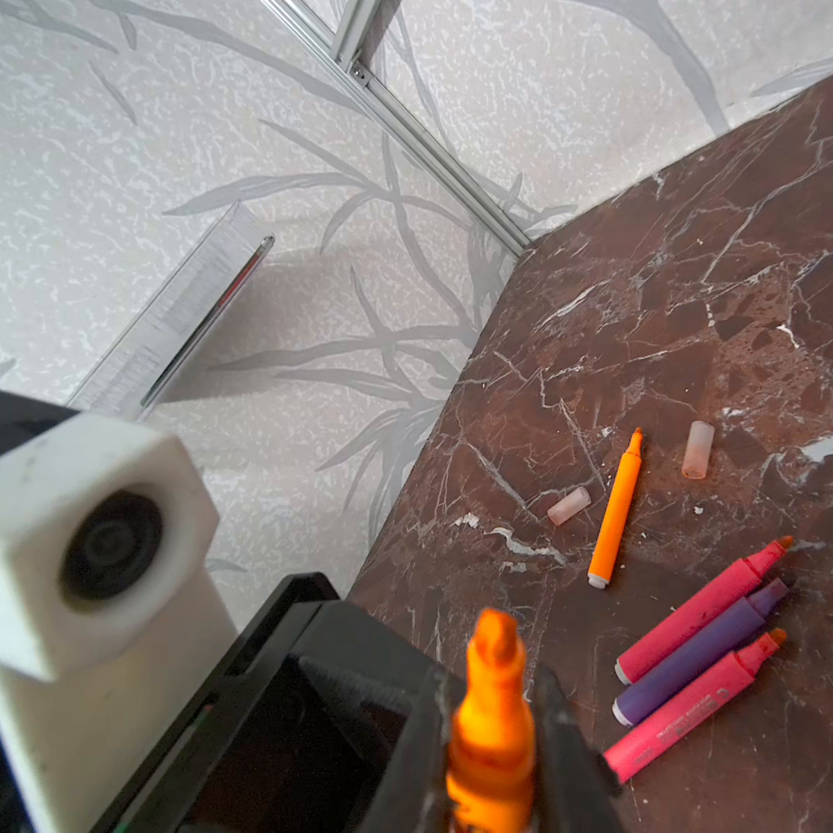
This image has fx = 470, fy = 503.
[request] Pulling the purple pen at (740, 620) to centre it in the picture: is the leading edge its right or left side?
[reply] Left
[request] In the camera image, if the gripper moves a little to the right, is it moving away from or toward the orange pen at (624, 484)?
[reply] Toward
